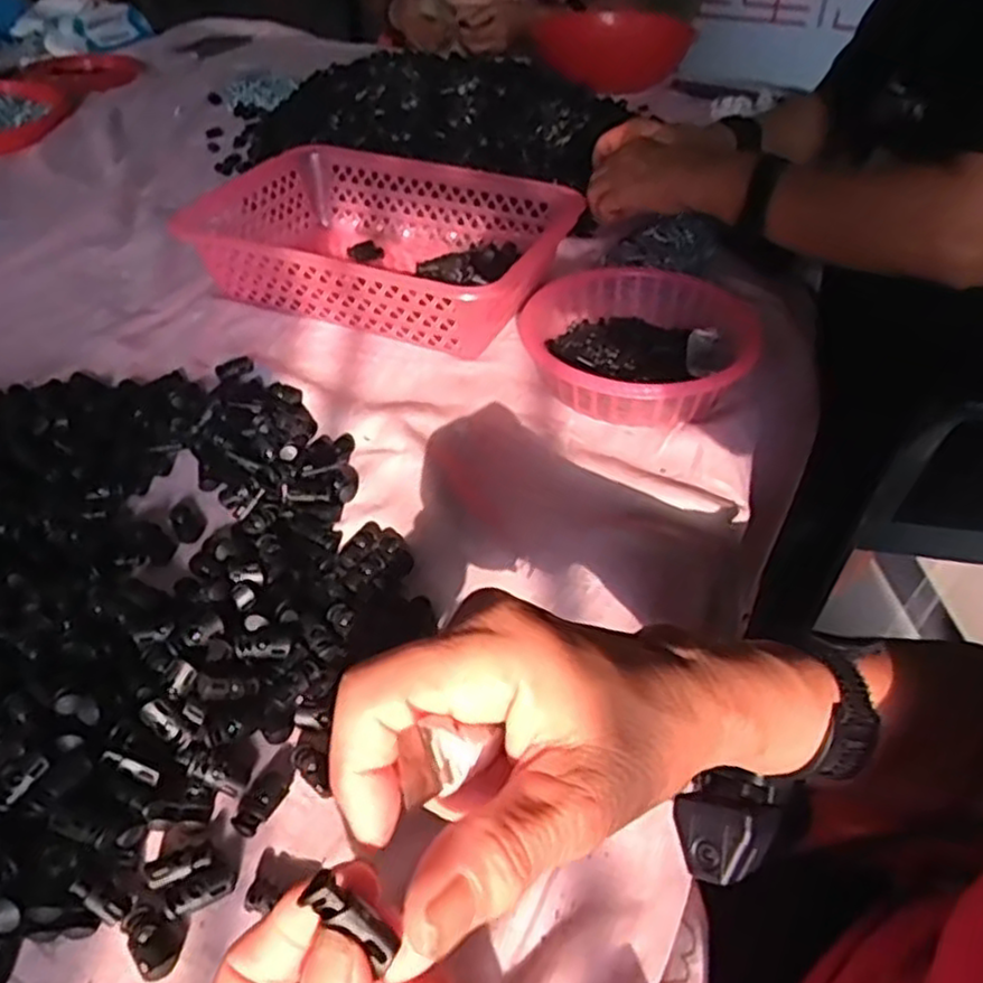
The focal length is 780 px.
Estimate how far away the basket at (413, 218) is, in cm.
68.8
